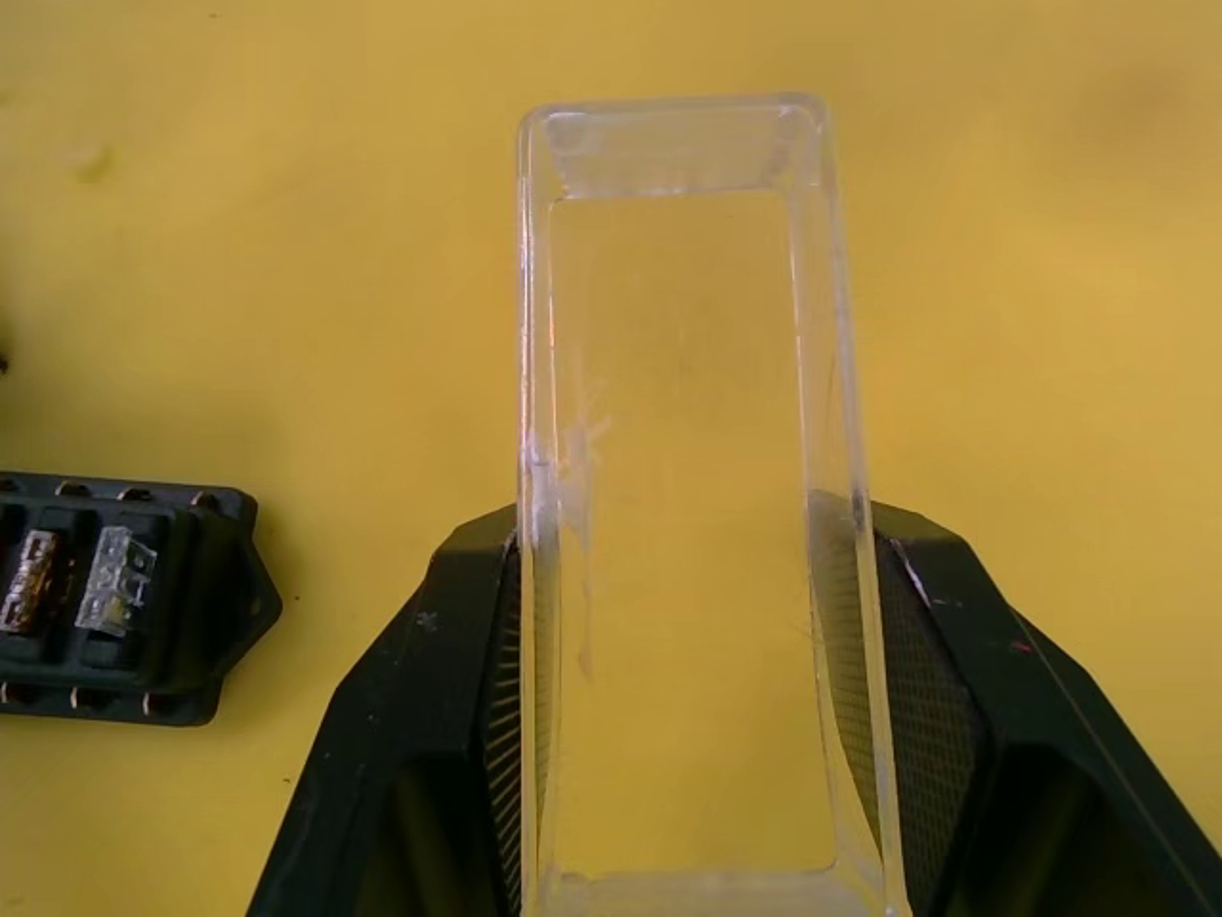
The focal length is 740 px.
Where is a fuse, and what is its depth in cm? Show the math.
Location: (121, 574)
Edges: (104, 632), (131, 536)
Apparent size = √((131 − 104)² + (632 − 536)²) = 100 px
True size ≈ 1.8 cm
Distance from the camera = focal length × true size ÷ apparent size = 740 × 1.8 ÷ 100 = 13.3 cm
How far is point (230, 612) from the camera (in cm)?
15.3
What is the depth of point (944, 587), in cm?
7.1
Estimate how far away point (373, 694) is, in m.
0.063
